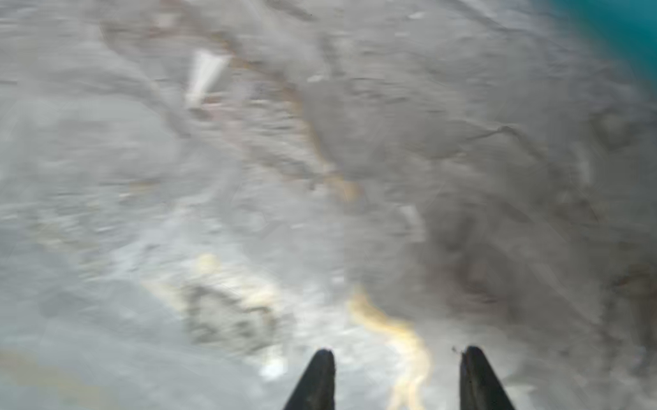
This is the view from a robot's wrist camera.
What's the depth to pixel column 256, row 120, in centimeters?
About 14.4 cm
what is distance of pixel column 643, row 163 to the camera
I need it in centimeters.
About 11.5 cm
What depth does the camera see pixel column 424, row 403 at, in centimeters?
About 14.6 cm
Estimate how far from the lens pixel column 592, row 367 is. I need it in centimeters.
About 13.0 cm
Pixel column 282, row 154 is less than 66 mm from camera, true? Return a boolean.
False
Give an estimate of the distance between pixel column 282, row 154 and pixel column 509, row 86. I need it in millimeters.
About 75 mm
